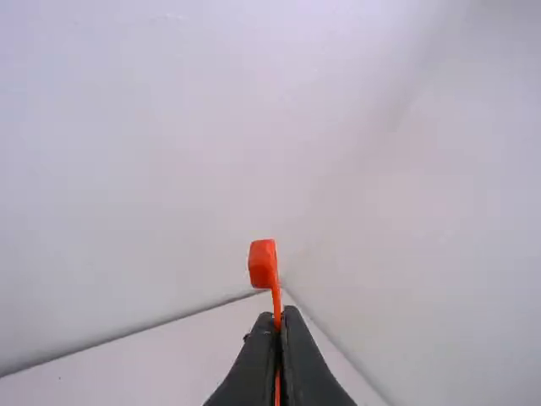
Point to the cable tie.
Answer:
(263, 265)

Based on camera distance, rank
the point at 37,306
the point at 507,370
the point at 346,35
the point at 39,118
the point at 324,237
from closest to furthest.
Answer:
the point at 39,118
the point at 37,306
the point at 346,35
the point at 507,370
the point at 324,237

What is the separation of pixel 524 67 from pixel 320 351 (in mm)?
883

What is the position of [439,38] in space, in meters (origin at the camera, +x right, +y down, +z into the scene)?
(0.395, -0.408, 0.795)

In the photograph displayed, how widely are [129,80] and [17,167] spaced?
0.14 meters

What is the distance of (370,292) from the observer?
945 millimetres

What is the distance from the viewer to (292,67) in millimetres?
509

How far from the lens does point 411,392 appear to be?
871mm

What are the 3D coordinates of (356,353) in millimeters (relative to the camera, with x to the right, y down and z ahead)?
(230, 429, 960)

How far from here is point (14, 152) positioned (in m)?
0.32

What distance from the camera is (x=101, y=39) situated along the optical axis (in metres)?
0.31

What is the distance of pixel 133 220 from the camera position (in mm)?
478

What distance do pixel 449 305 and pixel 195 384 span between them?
0.63m

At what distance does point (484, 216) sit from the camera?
0.80m

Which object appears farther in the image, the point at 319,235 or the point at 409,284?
the point at 319,235

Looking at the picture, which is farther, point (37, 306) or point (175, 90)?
point (37, 306)

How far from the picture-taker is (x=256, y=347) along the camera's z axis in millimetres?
69

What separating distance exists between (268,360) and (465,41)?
101.2cm
